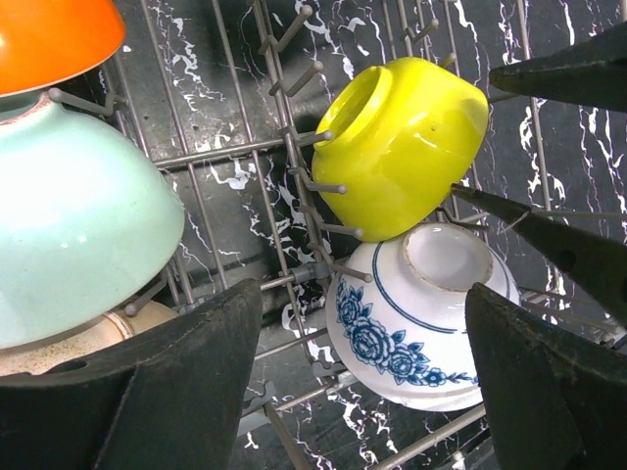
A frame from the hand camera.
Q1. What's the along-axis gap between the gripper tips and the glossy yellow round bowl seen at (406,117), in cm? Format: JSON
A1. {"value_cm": 9.4}

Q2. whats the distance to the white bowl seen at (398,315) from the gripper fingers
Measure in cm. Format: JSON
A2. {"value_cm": 6.5}

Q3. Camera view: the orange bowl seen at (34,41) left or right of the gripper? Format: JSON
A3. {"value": "left"}

